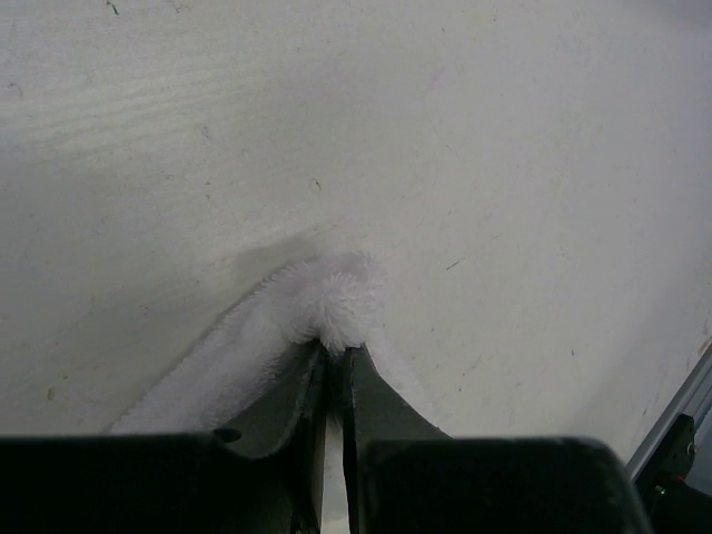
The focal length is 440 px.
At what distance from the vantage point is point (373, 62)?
16.3 cm

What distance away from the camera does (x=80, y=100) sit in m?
0.11

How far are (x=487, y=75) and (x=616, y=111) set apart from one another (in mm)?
131

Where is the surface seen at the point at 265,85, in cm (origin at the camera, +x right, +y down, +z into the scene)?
(-3.2, -6.0, 14.0)

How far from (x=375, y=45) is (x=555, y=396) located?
24.1 cm

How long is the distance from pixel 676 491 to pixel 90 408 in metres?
0.49

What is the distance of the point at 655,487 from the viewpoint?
0.40 meters

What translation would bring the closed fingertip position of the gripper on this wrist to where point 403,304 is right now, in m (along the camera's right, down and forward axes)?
(0.026, -0.010, 0.042)

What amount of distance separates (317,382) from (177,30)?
0.347 ft

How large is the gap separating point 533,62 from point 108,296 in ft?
0.72

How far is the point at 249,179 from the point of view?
0.464 ft

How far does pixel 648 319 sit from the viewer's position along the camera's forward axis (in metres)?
0.36

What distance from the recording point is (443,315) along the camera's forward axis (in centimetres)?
20.7

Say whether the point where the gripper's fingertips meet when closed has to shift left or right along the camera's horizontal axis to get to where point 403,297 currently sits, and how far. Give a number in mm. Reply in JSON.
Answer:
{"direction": "right", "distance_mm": 26}

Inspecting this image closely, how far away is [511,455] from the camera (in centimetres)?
3.3

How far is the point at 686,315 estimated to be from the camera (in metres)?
0.42

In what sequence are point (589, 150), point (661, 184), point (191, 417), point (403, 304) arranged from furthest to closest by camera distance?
point (661, 184) > point (589, 150) > point (403, 304) > point (191, 417)

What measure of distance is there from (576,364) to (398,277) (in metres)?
0.18

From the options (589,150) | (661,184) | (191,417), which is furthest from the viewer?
(661,184)

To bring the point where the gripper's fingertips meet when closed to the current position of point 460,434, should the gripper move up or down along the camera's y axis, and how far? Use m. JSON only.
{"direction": "down", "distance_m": 0.062}

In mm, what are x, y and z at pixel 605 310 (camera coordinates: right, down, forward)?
(175, 29, 310)

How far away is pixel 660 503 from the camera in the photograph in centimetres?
39.2

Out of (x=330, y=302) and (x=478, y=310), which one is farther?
(x=478, y=310)

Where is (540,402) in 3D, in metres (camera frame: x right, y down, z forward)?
(0.112, 0.083, 0.273)

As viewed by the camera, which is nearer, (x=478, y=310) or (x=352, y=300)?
(x=352, y=300)

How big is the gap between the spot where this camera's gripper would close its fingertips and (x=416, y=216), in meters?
0.07
